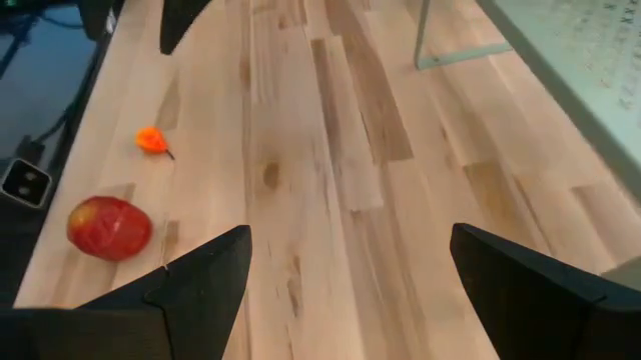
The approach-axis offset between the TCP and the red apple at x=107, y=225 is 15 centimeters.
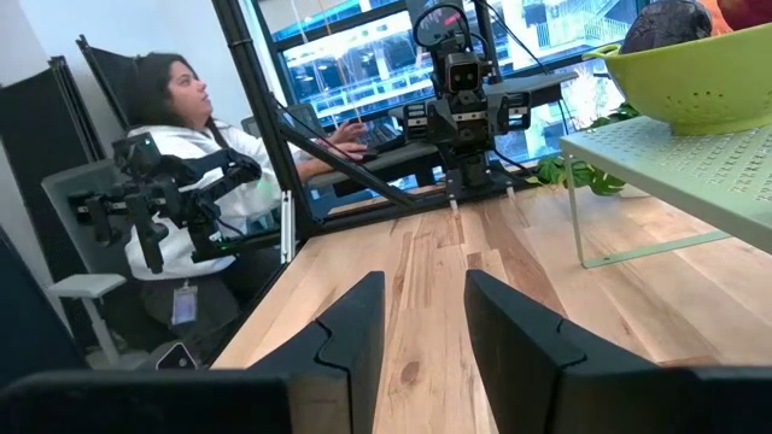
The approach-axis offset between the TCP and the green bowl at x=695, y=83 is 17 centimeters.
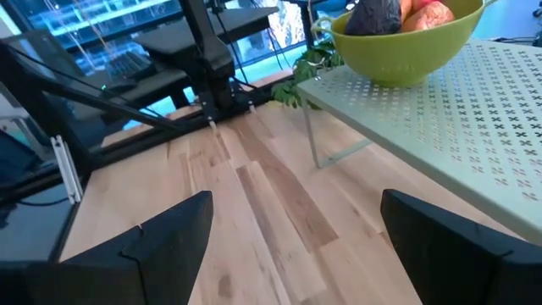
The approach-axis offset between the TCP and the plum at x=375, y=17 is 19 centimeters.
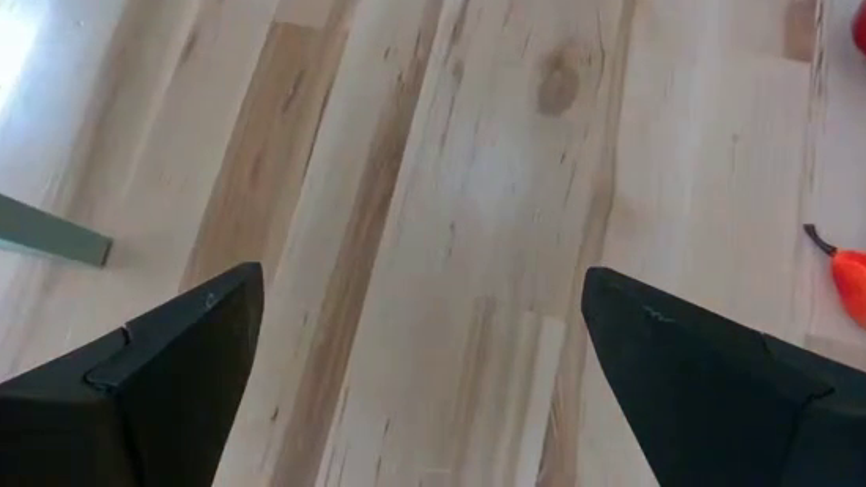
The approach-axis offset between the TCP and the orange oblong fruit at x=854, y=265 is 9 centimeters.
